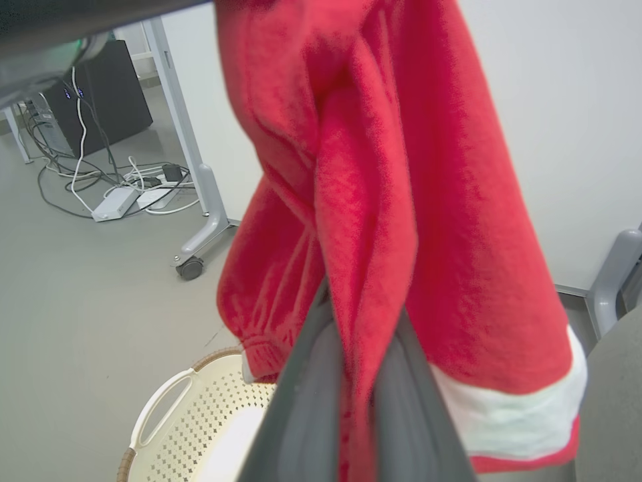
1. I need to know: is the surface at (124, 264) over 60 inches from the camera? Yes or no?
No
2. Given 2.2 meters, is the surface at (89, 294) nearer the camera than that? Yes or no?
Yes
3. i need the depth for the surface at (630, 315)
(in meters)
Roughly 0.351 meters from the viewpoint.
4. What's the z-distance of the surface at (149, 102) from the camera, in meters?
2.405 meters.
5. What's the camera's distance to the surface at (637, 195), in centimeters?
About 47.8 centimeters from the camera.
